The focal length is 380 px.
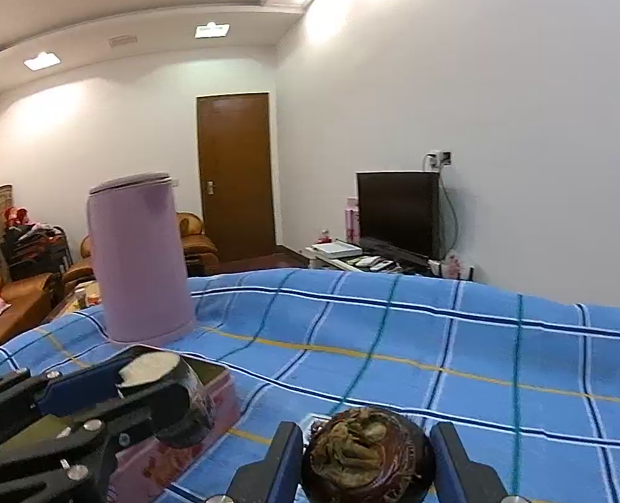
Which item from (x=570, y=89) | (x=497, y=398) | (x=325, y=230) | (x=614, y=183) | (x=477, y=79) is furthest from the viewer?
(x=325, y=230)

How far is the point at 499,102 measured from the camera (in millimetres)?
1481

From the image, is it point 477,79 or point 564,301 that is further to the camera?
point 477,79

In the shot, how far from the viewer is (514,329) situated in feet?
1.188

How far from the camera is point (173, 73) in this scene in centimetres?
411.6

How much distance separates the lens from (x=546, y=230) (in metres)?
1.327

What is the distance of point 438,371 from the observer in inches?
13.84

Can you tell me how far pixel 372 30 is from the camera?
7.818 feet

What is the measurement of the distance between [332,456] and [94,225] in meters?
0.491

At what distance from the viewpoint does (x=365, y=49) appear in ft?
8.175

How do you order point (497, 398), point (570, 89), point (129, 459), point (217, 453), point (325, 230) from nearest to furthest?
point (129, 459), point (217, 453), point (497, 398), point (570, 89), point (325, 230)

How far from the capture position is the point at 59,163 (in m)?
3.756

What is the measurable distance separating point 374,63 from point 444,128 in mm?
917

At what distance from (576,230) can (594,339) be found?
113.3cm

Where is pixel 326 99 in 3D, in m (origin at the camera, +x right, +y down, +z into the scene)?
(0.103, -1.351, 3.176)

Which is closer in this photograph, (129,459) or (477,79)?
(129,459)

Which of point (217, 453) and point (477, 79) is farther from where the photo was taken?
point (477, 79)

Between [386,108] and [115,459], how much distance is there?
2.517 meters

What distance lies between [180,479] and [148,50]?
4.923m

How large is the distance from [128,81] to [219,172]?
1.708 metres

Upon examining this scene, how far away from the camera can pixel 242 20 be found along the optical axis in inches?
142.06

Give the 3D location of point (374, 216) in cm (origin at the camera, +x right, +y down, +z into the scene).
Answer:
(38.8, -22.2, 233.9)

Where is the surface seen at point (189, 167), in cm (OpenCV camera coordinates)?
(-143.9, -104.2, 437.7)
